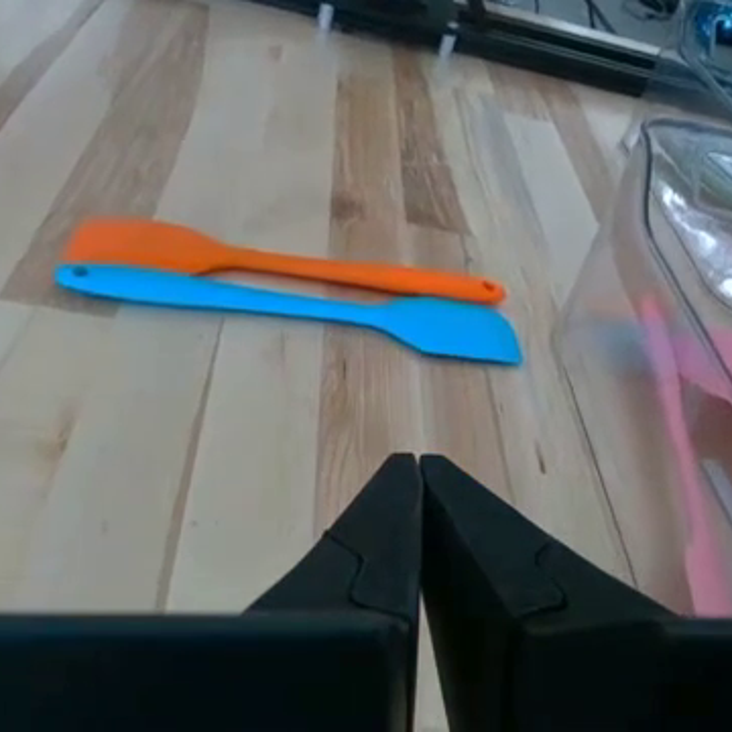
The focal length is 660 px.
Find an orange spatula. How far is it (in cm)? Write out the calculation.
Location: (285, 259)
Opposite edges: (71, 237), (496, 280)
Apparent span = √((496 − 71)² + (280 − 237)²) = 427 px
Real span ≈ 20.8 cm
Depth = focal length × real span / apparent span = 660 × 20.8 / 427 = 32.1 cm
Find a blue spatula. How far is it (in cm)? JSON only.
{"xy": [295, 306], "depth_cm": 30.2}
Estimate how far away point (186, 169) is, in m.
0.36
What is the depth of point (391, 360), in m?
0.30
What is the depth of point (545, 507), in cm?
26.0
